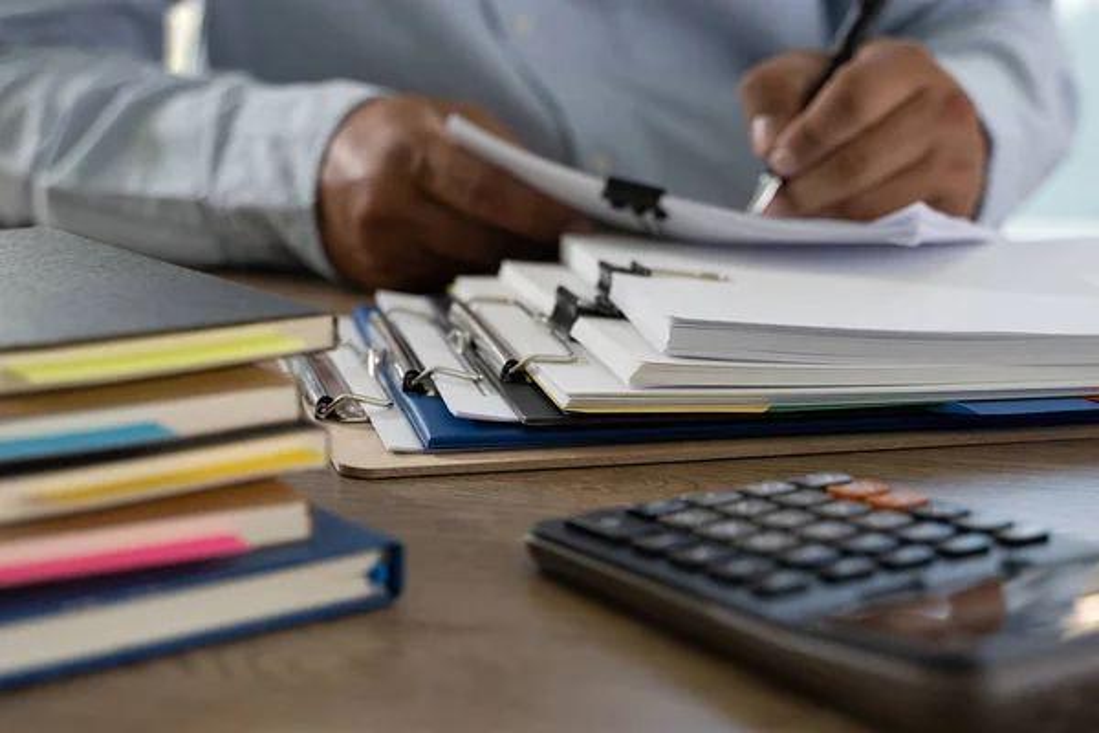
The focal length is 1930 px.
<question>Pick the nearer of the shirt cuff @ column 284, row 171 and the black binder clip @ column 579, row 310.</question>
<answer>The black binder clip is nearer the lens.</answer>
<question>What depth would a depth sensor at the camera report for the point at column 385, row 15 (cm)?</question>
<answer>Close to 118.9 cm.</answer>
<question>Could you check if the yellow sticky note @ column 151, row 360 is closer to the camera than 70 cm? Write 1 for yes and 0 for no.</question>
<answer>1</answer>
